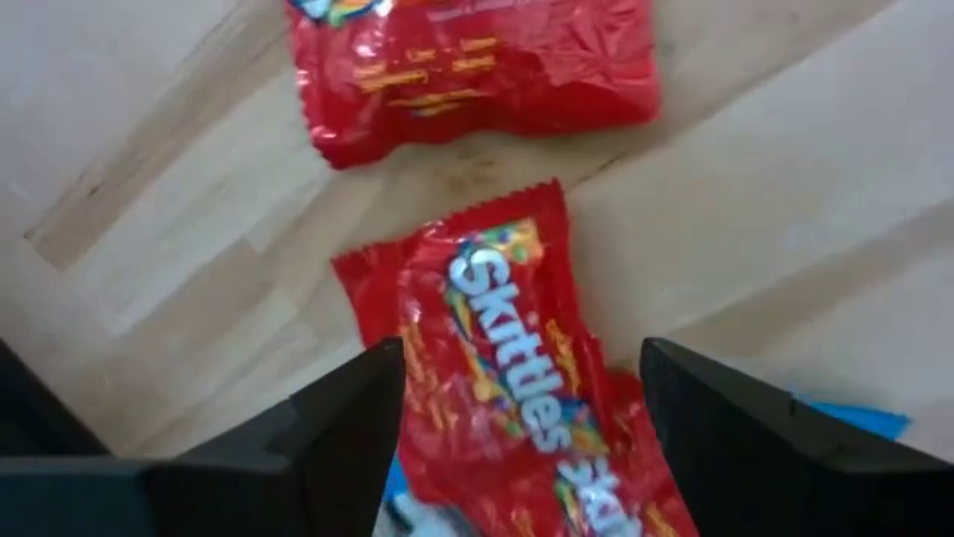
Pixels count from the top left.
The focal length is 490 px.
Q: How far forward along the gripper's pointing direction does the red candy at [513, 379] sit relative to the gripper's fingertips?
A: 0.4 in
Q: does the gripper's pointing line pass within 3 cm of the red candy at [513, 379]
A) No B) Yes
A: B
